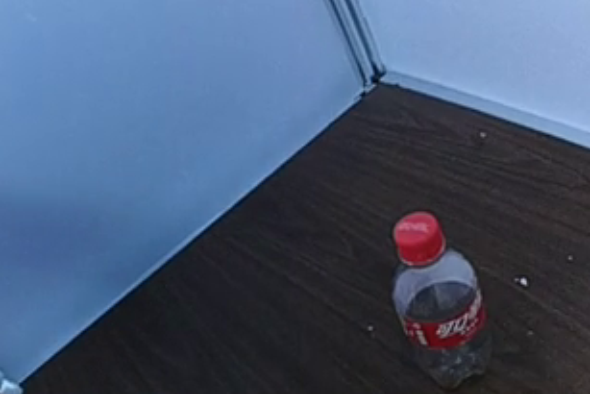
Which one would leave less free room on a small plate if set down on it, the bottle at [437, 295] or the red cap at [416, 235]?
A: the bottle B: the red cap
A: the bottle
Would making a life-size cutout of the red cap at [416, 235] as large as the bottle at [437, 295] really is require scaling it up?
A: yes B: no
A: yes
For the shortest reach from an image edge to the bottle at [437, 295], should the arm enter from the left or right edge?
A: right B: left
A: right
